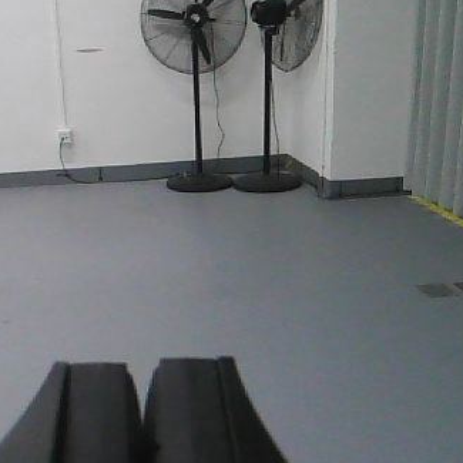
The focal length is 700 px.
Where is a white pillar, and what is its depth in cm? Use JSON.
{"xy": [373, 47], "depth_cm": 349.2}
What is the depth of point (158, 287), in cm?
267.3
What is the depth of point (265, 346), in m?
2.163
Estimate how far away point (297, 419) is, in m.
1.784
